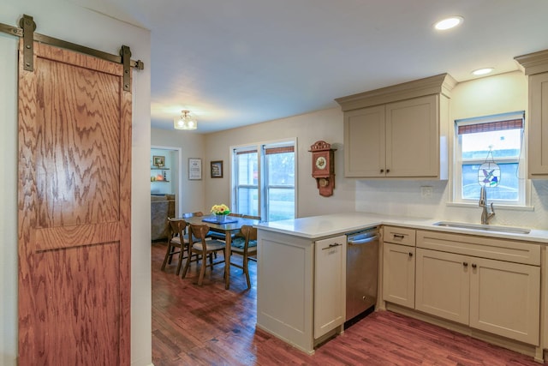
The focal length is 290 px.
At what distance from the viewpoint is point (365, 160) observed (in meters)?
3.36

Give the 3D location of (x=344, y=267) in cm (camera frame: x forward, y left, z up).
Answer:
(248, -61, -72)

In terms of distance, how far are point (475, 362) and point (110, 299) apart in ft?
8.37

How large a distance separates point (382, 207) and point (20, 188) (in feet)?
11.1

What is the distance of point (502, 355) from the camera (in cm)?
222

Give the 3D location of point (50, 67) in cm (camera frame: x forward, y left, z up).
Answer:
(151, 117, 60)

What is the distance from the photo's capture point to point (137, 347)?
1859 millimetres

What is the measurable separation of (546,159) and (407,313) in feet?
5.82

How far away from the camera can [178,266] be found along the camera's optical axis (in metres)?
4.00

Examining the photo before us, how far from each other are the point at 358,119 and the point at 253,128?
2392 millimetres

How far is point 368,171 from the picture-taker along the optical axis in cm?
333

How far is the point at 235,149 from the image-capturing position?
5.80 metres

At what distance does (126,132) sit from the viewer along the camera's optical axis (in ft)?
5.76

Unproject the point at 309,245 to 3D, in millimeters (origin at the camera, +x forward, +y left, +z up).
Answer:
(2205, -271, -476)

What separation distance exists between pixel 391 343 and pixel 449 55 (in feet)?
7.76

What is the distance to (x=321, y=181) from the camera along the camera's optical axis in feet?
13.7

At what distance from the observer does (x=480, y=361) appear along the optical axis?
213cm

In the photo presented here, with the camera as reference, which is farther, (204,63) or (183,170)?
(183,170)

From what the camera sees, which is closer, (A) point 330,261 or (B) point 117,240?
(B) point 117,240

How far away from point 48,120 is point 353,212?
3.28 m

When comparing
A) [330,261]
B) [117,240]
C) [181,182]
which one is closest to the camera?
[117,240]

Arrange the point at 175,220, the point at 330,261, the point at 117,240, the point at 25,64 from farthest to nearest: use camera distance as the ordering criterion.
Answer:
the point at 175,220
the point at 330,261
the point at 117,240
the point at 25,64

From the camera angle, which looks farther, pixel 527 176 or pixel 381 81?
pixel 381 81
